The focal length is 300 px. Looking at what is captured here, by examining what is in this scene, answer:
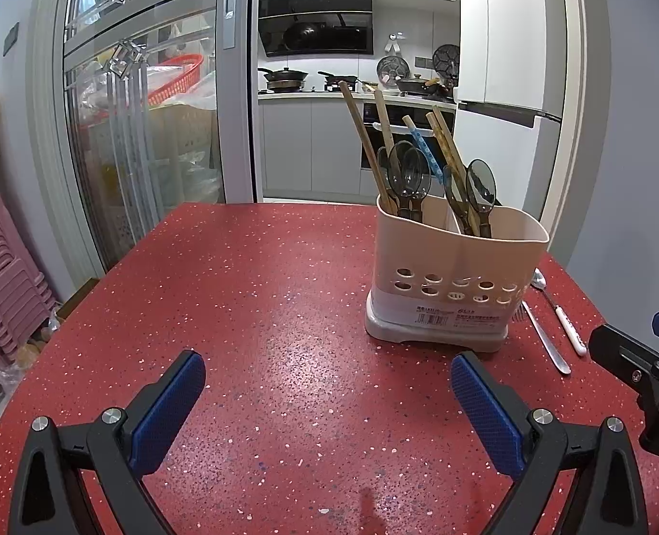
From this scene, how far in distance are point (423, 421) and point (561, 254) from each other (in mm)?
489

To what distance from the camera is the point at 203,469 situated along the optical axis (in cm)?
16.6

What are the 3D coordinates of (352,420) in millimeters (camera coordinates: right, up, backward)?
(18, -120, -211)

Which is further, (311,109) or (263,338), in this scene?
(311,109)

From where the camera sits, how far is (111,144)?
591mm

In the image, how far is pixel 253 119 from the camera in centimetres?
53.7

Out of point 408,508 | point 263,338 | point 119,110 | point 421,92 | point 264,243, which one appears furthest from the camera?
point 421,92

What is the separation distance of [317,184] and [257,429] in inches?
77.55

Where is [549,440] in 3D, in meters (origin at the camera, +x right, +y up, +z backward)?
(0.057, -0.045, -0.051)

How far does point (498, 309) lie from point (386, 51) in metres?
2.356

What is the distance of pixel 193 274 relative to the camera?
37.4cm

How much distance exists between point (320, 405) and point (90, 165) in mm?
947

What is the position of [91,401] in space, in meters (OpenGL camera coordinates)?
(-0.227, -0.128, -0.193)

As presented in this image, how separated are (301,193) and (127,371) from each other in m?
1.971

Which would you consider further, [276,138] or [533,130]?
[276,138]

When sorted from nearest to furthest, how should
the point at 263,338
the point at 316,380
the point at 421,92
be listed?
1. the point at 316,380
2. the point at 263,338
3. the point at 421,92

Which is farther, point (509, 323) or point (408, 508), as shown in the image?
point (509, 323)

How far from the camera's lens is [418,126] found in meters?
1.694

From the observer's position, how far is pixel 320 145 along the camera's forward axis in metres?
1.876

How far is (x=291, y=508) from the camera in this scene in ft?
0.486

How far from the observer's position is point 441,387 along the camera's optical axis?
23.4 cm

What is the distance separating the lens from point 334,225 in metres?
0.504

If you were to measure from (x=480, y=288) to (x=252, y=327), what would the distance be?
22.3 cm
